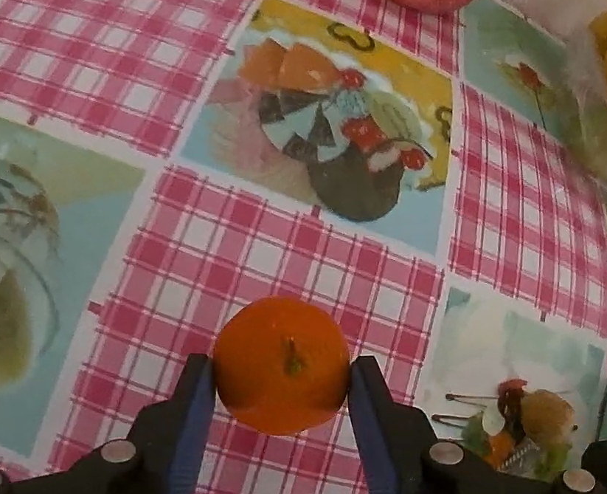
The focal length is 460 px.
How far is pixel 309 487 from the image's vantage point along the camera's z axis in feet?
0.48

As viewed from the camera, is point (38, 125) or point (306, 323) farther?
point (38, 125)

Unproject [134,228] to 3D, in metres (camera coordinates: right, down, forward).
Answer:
(-0.061, -0.007, 0.156)

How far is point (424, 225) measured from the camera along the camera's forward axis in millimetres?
191

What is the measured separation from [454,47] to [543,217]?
11.8cm

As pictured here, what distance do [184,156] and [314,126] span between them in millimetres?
58

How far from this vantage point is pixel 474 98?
23.7 cm

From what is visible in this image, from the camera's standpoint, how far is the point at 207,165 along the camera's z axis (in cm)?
17.1

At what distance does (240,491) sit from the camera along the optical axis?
0.14 m

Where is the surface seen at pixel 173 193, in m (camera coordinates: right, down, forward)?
(-0.048, -0.020, 0.164)

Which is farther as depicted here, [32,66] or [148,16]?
[148,16]

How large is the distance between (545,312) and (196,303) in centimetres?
16.3

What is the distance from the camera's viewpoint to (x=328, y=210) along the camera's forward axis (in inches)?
7.08

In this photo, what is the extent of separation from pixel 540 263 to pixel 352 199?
0.347 feet

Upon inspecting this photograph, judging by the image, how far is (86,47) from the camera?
0.560 feet

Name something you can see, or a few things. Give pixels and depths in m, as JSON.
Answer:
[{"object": "checked tablecloth", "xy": [92, 43], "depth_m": 0.172}, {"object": "tangerine", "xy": [282, 363], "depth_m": 0.109}]

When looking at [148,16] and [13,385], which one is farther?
[148,16]

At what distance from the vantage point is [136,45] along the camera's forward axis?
0.18 meters
